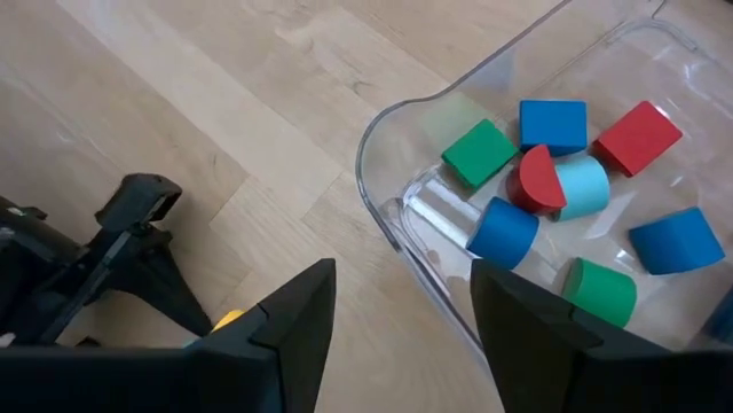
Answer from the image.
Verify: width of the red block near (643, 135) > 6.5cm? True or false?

false

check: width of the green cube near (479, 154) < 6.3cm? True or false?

true

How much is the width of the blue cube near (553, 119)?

4cm

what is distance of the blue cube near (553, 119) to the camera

22cm

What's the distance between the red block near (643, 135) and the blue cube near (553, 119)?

5cm

